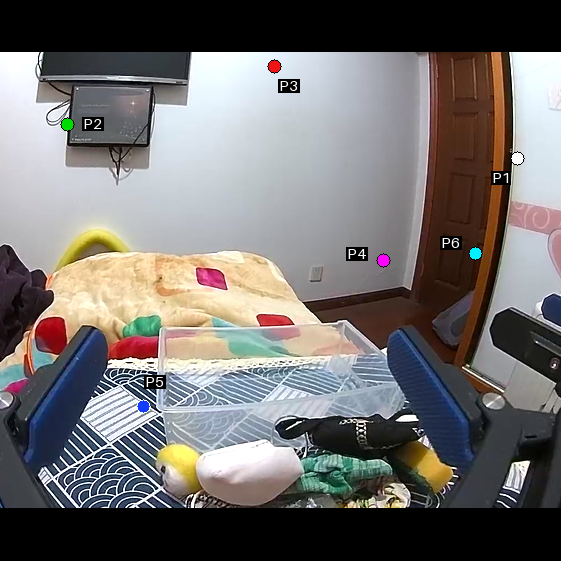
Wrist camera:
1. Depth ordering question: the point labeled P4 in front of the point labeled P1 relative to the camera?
no
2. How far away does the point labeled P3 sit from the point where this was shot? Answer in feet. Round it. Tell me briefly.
Maybe 5 feet.
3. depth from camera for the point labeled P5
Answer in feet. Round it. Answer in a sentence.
I'd say 1 foot.
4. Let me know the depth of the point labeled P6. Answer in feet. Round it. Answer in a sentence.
The point labeled P6 sits about 6 feet away.
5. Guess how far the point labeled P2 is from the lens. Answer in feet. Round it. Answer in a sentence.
The camera is 4 feet from the point labeled P2.
